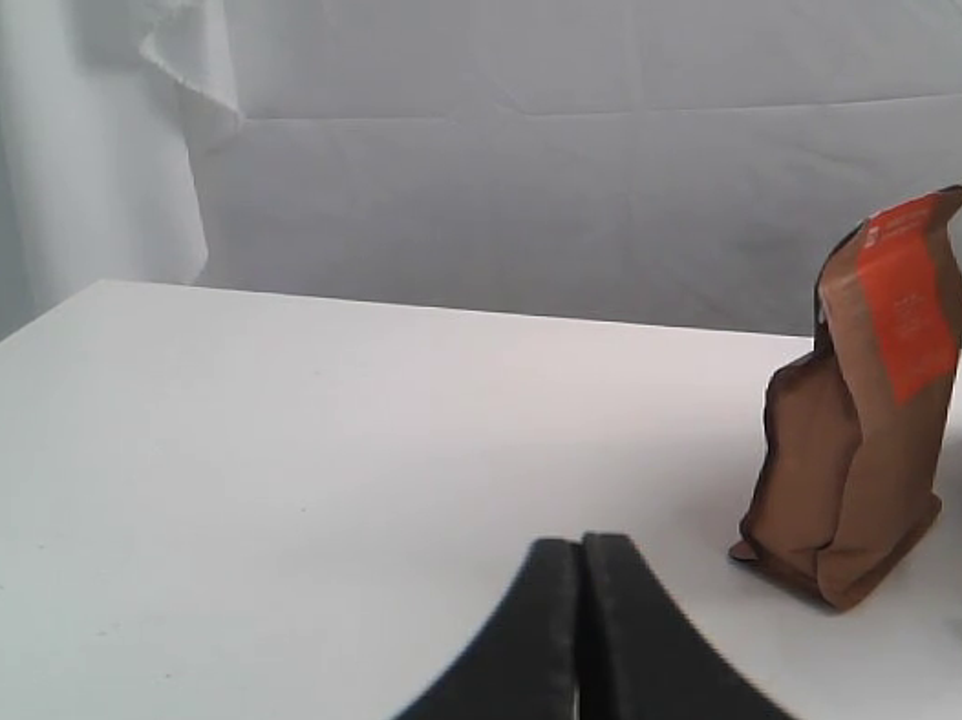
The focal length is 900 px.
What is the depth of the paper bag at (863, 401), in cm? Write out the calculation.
True size ≈ 17.2 cm
Edges: (821, 594), (907, 203)
Size in pixels = sqrt((907 - 821)^2 + (594 - 203)^2) = 400 px
Depth = focal length * true size / size in pixels = 900 * 17.2 / 400 = 38.7 cm
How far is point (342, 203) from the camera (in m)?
0.873
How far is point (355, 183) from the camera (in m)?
0.861
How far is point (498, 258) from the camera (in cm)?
88.0
